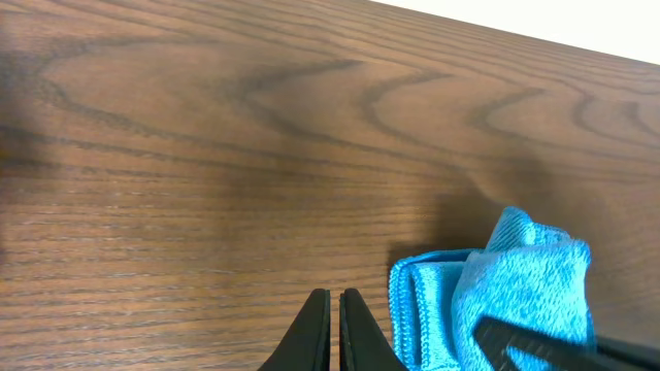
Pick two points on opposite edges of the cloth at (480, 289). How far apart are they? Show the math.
True size: about 10.4 cm
Opposite edges: (389, 297), (584, 281)
Apparent size = sqrt((584 - 389)^2 + (297 - 281)^2) = 196 px
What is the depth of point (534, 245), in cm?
16.1
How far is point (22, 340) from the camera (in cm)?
14.9
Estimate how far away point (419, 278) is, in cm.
20.3
